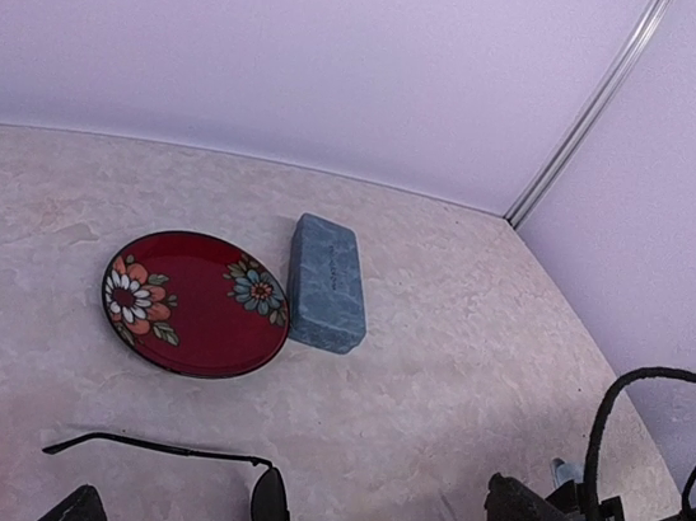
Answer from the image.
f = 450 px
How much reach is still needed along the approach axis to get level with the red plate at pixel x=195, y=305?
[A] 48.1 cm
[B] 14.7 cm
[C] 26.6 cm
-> C
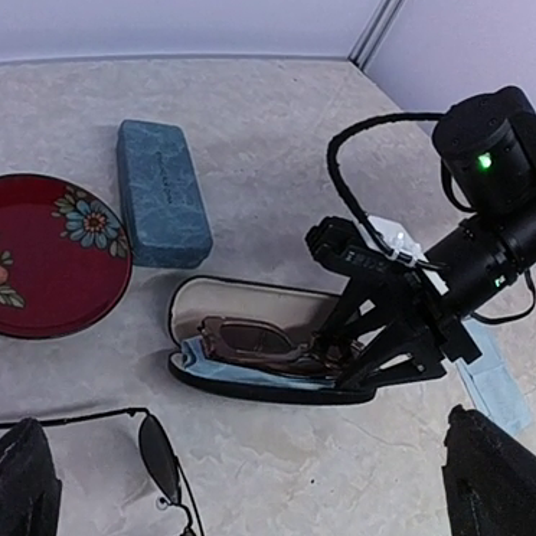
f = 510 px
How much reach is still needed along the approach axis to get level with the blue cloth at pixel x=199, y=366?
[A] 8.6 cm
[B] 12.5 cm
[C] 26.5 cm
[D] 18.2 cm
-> D
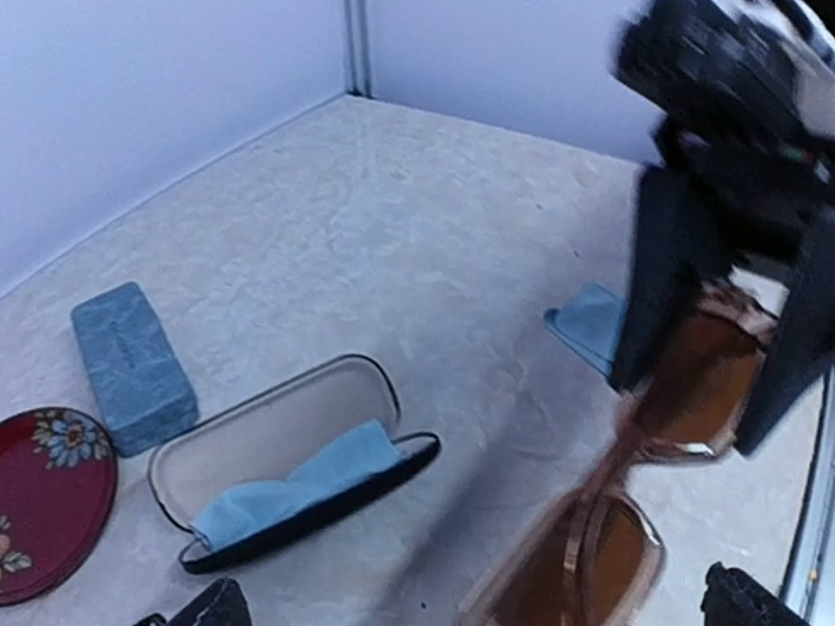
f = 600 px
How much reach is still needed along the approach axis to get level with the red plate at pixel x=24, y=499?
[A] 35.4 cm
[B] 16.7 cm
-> B
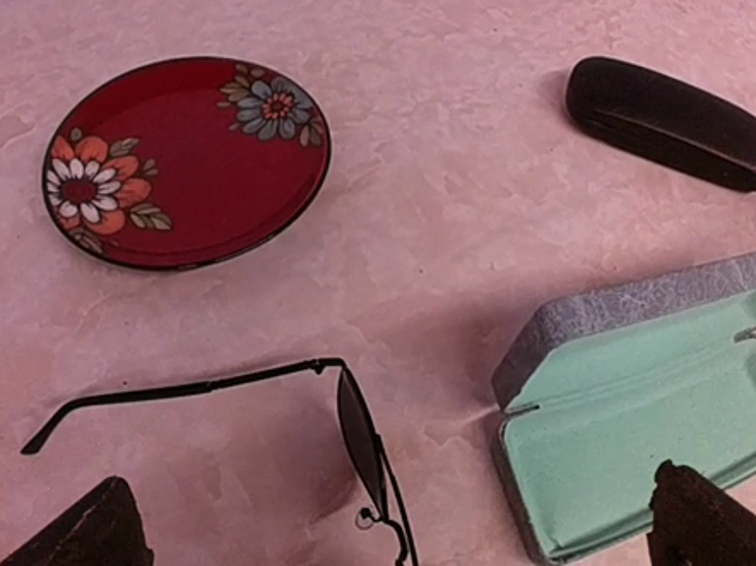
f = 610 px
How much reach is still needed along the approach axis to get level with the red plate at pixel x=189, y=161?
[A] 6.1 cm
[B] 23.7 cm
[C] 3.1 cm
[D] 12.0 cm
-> B
